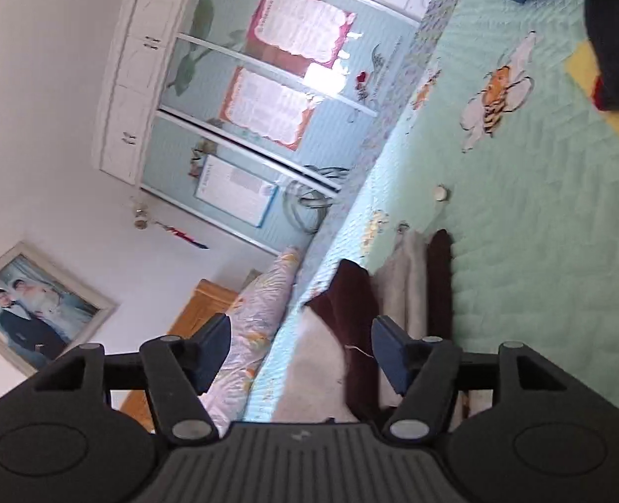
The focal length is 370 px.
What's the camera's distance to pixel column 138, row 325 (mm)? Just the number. 2064
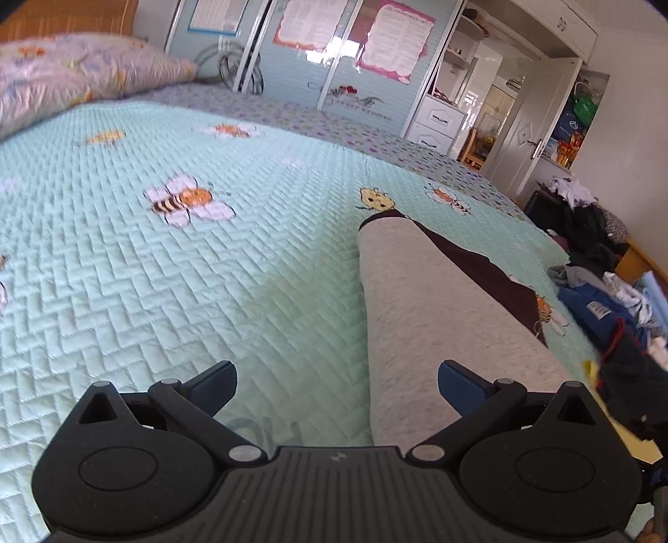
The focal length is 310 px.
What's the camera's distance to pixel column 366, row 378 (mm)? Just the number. 250
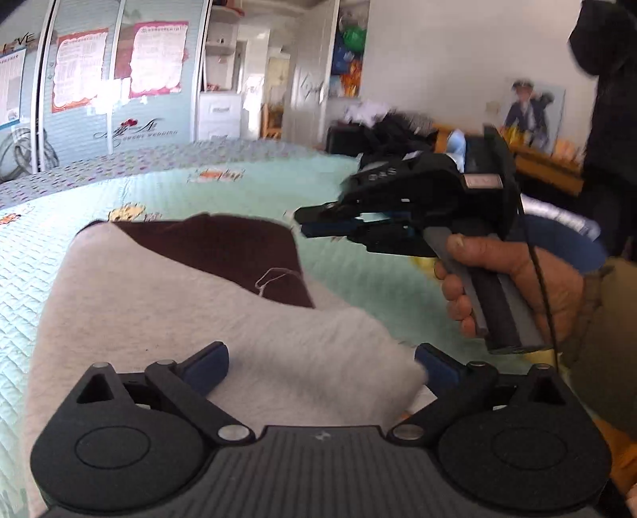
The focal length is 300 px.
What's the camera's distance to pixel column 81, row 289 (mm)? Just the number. 164
